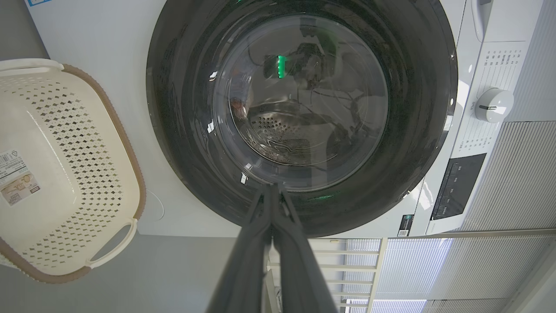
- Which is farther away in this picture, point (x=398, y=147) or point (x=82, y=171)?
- point (x=82, y=171)
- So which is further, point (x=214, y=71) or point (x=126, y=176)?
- point (x=126, y=176)
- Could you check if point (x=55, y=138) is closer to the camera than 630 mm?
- yes
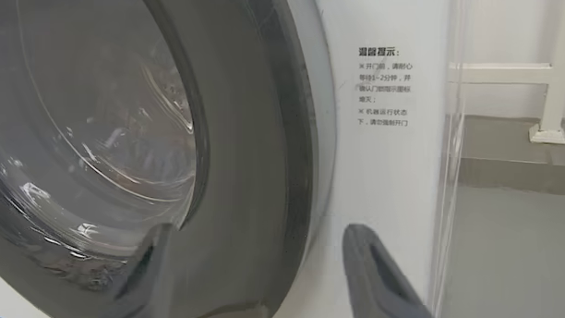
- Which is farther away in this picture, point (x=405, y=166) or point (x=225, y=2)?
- point (x=405, y=166)
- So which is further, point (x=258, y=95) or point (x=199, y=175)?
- point (x=199, y=175)
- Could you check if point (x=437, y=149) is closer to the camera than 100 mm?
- no
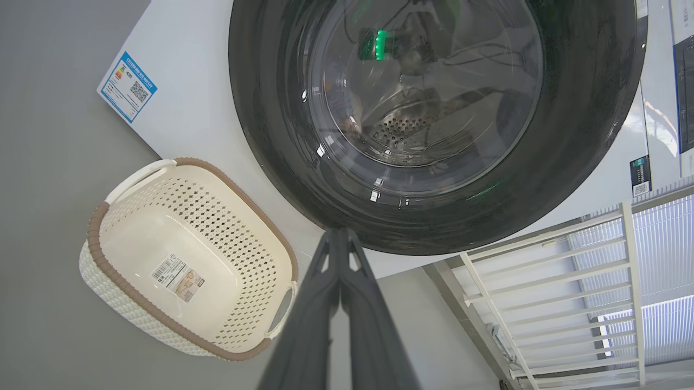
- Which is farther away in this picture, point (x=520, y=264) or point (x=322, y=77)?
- point (x=520, y=264)
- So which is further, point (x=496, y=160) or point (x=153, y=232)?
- point (x=153, y=232)
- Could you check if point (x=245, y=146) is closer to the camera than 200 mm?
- no
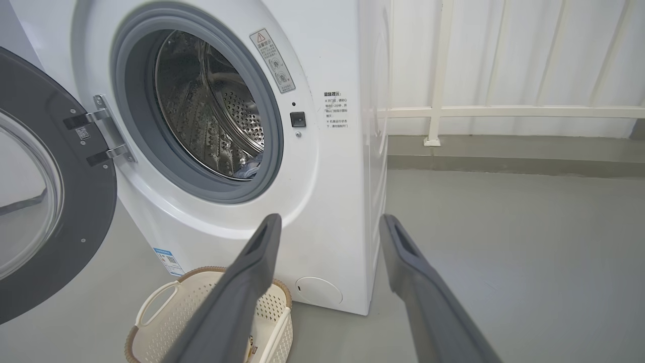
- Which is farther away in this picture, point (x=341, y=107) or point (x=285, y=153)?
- point (x=285, y=153)
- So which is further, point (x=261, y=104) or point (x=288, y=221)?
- point (x=288, y=221)
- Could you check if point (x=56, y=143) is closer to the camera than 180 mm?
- no
